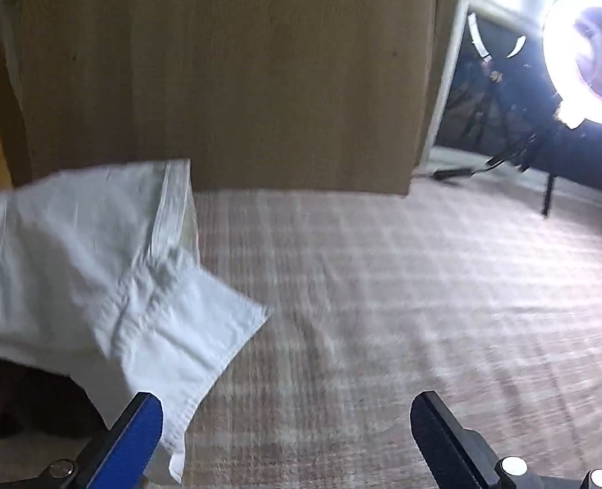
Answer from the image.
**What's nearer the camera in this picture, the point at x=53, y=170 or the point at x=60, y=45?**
The point at x=60, y=45 is closer.

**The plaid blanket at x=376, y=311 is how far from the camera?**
The depth is 12.0 in.

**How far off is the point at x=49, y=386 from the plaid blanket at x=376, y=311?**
Best guess: 11.6 in.

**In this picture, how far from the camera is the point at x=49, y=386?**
Roughly 8.2 in from the viewpoint.

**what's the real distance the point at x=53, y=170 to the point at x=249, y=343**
Approximately 14.9 in.

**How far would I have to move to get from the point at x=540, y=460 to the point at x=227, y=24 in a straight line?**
21.2 in or so.

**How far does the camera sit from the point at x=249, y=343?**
10.5 in.

